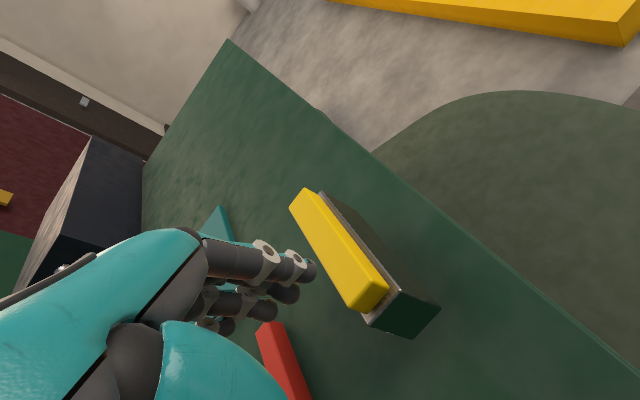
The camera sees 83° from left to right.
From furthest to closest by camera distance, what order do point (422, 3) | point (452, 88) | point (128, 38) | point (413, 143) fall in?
point (128, 38)
point (422, 3)
point (452, 88)
point (413, 143)

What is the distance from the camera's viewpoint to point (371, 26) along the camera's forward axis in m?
2.372

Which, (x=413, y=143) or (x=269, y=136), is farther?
(x=413, y=143)

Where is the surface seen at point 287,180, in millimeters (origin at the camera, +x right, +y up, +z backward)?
(-44, 26, -486)

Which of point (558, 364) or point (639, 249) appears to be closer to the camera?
point (558, 364)

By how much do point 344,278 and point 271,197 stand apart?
30.3 cm

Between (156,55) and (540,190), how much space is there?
16.537 feet

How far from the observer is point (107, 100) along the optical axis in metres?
4.646

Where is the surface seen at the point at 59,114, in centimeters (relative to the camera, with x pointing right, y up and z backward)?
(-251.2, 82.5, -348.7)

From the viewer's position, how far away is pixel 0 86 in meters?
3.214

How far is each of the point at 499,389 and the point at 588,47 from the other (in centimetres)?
147.0

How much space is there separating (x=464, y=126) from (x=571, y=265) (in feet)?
2.064

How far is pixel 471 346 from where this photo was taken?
23.5 centimetres

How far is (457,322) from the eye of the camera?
0.247m

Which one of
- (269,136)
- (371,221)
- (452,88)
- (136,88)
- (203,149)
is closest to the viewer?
(371,221)

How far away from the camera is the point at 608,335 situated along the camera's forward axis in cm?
81.7

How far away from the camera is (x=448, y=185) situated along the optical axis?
128.8cm

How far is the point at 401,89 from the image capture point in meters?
1.884

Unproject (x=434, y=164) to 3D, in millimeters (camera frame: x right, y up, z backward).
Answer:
(436, 135, -1377)

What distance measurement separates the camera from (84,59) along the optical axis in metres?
4.518

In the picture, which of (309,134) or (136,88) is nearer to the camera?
(309,134)

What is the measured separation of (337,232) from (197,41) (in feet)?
17.716

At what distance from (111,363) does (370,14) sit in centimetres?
274.3
